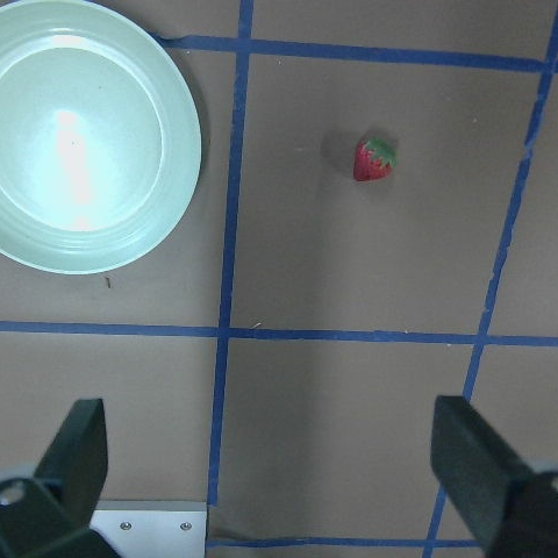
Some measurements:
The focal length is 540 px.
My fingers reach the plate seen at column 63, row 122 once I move 142 mm to the left, 101 mm up and 272 mm forward.
